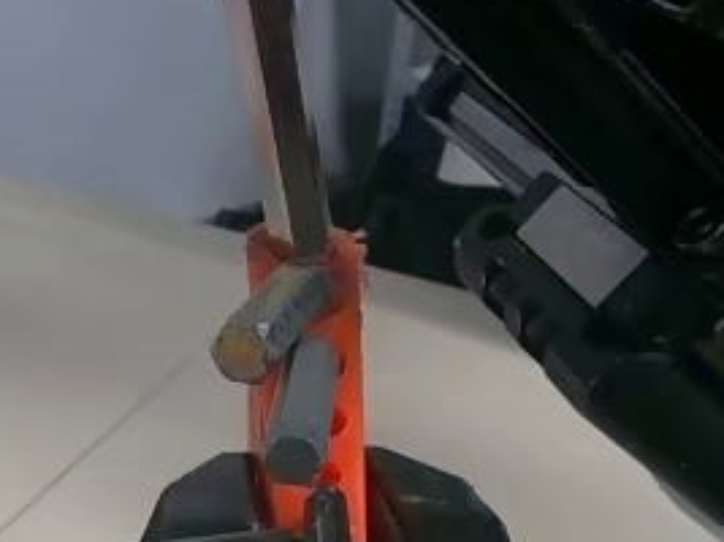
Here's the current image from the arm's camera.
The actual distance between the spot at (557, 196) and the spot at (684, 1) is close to 3 cm.
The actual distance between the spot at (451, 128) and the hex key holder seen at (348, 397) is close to 6 cm.
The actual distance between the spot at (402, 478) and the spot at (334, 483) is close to 1 cm.
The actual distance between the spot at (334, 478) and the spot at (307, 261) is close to 2 cm.
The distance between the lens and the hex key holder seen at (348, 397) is 9 cm.
